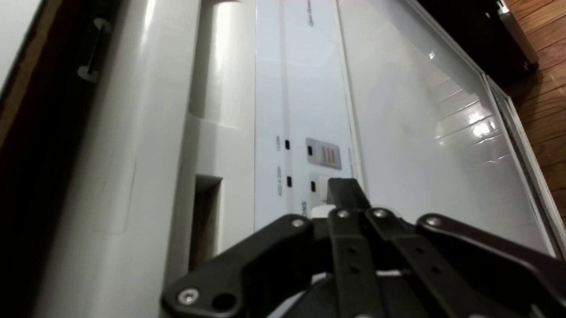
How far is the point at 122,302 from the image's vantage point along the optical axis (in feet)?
0.310

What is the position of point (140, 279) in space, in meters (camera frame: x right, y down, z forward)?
(-0.044, 0.037, 0.100)

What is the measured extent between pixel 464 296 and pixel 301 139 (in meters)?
0.123

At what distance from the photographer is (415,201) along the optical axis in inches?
10.35

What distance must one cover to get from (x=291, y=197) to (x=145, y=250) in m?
0.078

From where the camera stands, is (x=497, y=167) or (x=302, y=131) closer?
(x=302, y=131)

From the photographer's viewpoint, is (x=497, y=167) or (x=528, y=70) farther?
(x=528, y=70)

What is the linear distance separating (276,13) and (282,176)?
0.404 feet

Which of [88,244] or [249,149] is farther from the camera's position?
[249,149]

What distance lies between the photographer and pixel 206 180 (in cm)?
14.8

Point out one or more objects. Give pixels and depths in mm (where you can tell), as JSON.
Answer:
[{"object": "light button", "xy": [323, 183]}, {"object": "grey end button", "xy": [323, 153], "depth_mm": 190}]

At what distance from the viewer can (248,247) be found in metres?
0.106

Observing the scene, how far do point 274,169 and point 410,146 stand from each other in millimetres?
174

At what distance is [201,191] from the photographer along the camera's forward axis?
0.502 ft

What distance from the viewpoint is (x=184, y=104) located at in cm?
13.4

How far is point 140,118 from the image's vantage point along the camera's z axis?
4.68 inches

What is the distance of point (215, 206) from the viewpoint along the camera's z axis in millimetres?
146

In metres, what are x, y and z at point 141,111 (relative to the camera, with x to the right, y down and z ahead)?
(-0.053, -0.018, 0.120)
